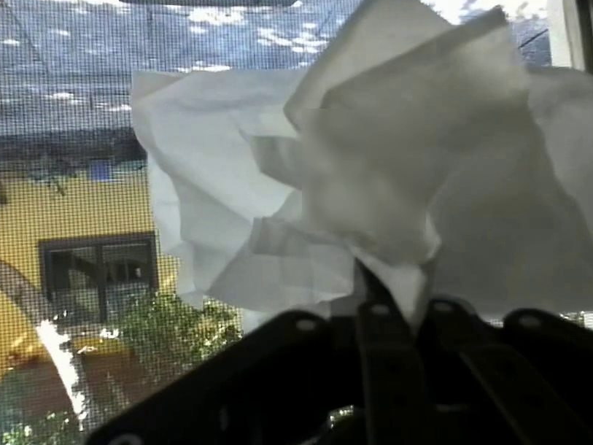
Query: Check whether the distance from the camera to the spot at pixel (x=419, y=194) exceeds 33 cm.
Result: No.
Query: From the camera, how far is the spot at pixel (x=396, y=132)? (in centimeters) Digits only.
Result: 14.6
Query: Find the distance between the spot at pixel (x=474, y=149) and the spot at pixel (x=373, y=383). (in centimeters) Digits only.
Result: 7.8
